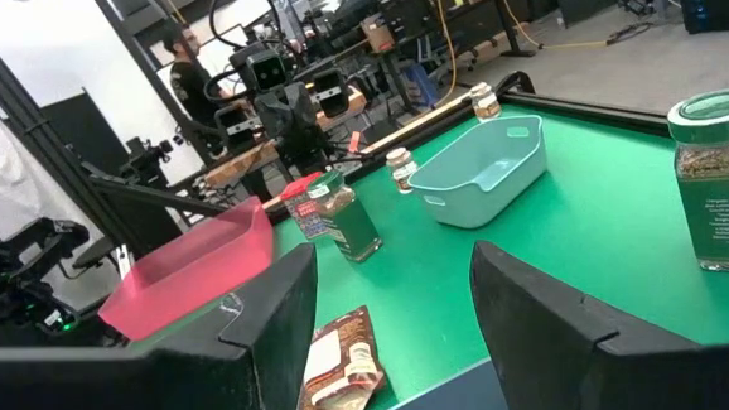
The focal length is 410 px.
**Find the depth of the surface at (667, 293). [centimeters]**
26.7 cm

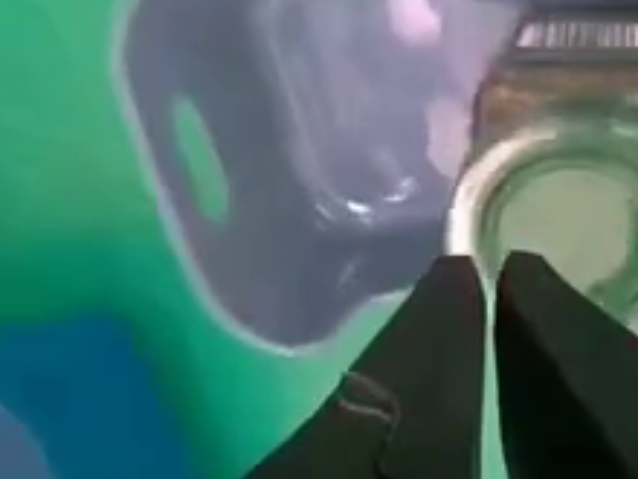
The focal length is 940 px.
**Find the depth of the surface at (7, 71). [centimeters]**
31.0 cm

